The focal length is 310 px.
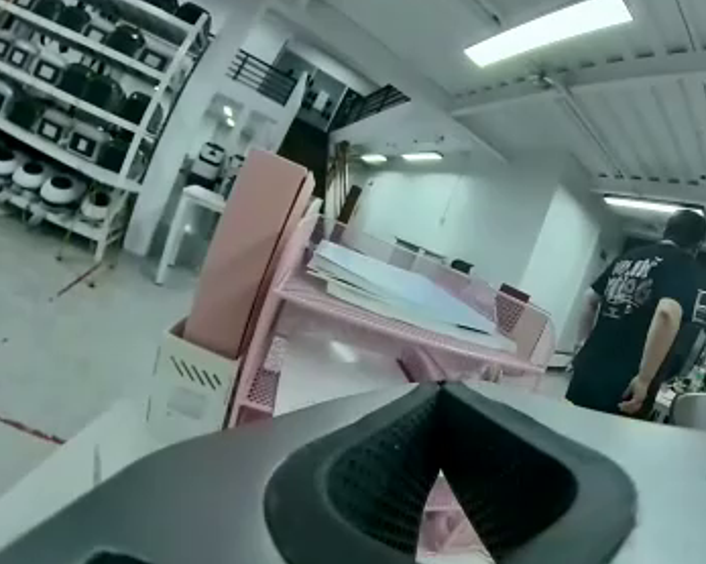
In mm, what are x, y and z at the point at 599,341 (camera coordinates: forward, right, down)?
(982, 958, 278)

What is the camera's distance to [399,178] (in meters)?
5.090

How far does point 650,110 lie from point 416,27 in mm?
2214

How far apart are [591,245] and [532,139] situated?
1.683 meters

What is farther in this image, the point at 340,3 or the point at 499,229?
the point at 499,229

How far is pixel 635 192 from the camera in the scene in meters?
2.482

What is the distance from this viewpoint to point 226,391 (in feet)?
1.013

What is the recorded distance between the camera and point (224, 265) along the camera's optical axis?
29.3 centimetres

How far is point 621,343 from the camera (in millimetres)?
884

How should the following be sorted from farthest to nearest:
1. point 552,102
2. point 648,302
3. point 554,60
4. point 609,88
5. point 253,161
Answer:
1. point 552,102
2. point 554,60
3. point 609,88
4. point 648,302
5. point 253,161

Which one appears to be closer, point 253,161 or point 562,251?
point 253,161

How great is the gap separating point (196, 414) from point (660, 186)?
4188mm

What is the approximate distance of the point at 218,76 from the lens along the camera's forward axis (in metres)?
2.392

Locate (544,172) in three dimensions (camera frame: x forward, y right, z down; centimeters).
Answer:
(304.0, 226.7, -130.1)

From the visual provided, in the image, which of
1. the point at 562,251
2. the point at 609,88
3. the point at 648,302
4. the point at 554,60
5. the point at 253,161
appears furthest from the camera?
the point at 562,251

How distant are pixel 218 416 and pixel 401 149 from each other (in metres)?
4.959

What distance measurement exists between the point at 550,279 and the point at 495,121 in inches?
83.18

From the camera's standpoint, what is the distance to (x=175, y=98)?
234.6 centimetres

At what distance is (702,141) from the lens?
1332 mm

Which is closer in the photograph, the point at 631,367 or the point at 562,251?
the point at 631,367

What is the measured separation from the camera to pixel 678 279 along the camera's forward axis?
2.351 ft

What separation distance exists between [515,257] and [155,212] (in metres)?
3.767

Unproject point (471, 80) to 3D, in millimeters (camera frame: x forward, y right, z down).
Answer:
(2551, 1127, -2068)
